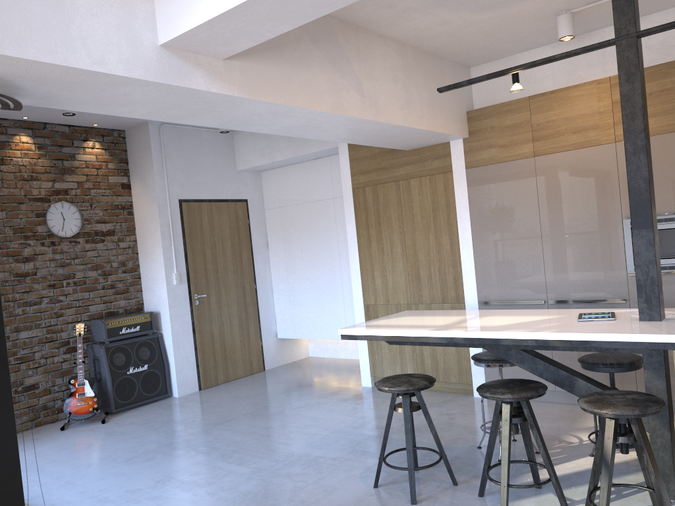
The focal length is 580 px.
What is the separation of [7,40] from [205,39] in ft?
2.65

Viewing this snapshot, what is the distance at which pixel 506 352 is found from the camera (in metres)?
3.43

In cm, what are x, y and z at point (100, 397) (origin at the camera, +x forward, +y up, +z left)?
(587, -136, 238)

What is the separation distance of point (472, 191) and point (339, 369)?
2853mm

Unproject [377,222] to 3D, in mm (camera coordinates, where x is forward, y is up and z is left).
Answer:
(5650, 383, -385)

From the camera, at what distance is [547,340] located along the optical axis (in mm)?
2916

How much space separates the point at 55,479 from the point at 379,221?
11.2 ft

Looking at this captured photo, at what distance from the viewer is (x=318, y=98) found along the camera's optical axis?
3480 millimetres

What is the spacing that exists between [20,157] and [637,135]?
528cm

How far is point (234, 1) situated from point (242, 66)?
0.72 meters

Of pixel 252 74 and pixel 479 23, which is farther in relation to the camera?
pixel 479 23

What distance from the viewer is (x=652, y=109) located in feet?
13.4

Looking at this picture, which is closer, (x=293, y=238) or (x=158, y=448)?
(x=158, y=448)

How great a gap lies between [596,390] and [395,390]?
1071 mm

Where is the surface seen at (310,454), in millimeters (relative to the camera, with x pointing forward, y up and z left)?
(4102, -1355, 187)

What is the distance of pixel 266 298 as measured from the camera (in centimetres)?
733

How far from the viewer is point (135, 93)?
9.08 feet

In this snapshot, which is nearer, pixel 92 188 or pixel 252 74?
pixel 252 74

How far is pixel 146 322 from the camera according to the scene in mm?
6194

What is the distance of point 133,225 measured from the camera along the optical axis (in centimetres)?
648

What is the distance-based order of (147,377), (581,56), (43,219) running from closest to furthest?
1. (581,56)
2. (43,219)
3. (147,377)

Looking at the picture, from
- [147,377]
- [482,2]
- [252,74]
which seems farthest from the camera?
[147,377]

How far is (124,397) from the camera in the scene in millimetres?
5876
